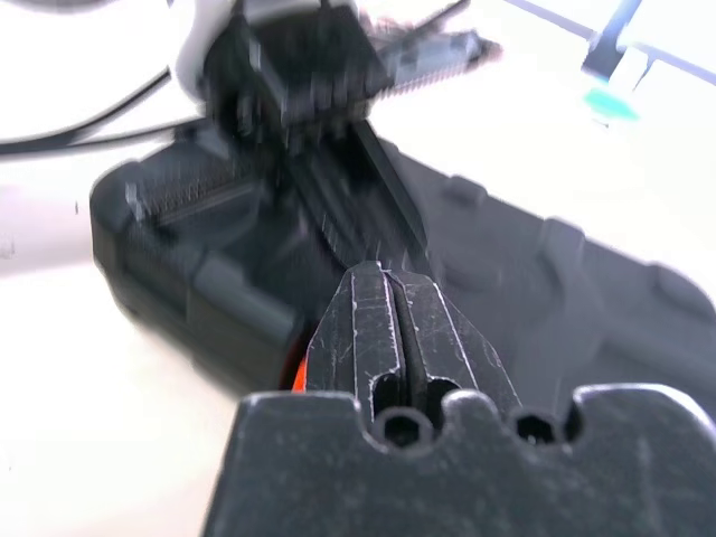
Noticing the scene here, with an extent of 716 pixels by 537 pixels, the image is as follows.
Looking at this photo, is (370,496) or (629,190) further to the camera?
(629,190)

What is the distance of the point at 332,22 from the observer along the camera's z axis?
0.13 meters

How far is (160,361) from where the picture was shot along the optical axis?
0.18 m

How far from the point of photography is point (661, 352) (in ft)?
0.67

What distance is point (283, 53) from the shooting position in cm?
12.6

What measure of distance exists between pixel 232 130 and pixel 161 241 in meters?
0.04

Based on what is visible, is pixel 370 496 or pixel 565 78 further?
pixel 565 78

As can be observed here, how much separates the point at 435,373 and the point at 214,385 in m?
0.14

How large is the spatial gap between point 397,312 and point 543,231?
18.0 cm

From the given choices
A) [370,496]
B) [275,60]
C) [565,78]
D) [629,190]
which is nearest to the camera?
[370,496]

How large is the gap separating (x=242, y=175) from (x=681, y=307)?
23.1 centimetres

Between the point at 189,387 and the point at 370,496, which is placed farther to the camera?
the point at 189,387

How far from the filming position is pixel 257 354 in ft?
0.46

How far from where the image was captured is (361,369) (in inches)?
2.42

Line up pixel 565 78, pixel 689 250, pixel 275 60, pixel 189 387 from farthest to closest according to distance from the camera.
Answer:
pixel 565 78 > pixel 689 250 > pixel 189 387 > pixel 275 60

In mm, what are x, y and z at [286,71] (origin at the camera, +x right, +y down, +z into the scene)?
(-19, -55, 126)

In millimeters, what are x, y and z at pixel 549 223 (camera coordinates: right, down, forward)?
(102, -22, 236)

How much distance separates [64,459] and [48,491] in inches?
0.40

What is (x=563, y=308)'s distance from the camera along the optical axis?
202 mm

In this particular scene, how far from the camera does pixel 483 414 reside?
53 mm

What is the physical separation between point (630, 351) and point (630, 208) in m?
0.22

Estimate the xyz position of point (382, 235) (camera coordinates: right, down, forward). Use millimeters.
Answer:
(9, -10, 154)

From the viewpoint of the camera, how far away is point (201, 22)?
128 mm
